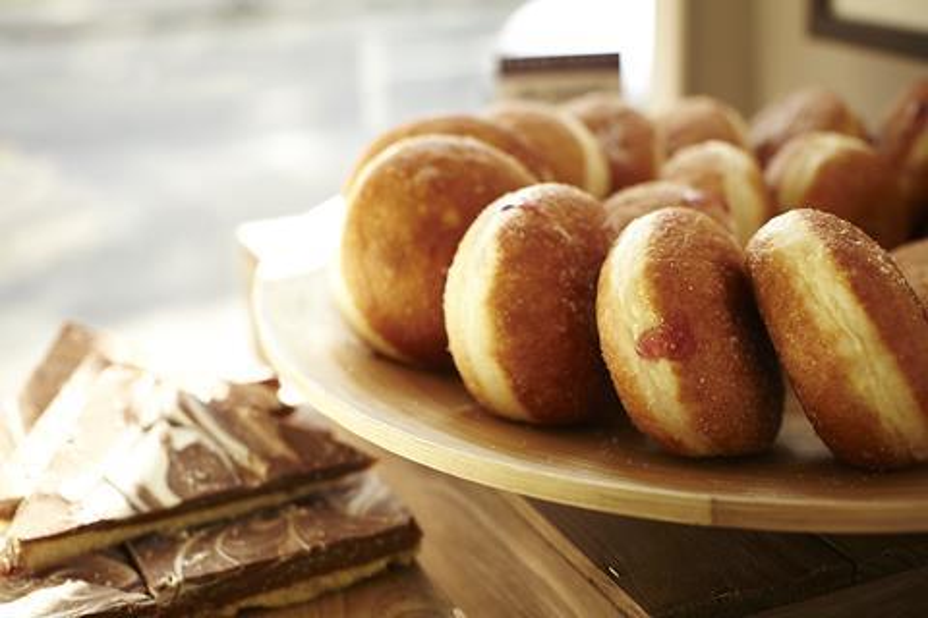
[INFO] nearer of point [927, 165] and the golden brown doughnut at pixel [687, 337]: the golden brown doughnut at pixel [687, 337]
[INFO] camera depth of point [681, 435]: 64.4cm
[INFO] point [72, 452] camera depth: 74.6cm
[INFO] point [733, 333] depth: 64.2cm
